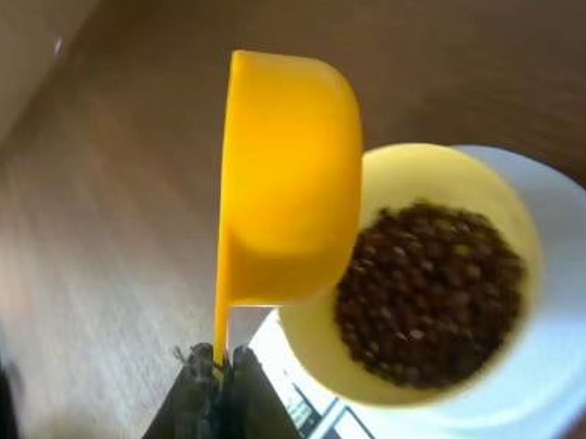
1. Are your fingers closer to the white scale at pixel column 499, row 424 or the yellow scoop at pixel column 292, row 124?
The yellow scoop.
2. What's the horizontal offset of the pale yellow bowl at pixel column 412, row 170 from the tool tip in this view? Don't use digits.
Right: nine centimetres.
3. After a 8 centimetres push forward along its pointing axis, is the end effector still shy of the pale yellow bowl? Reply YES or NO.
YES.
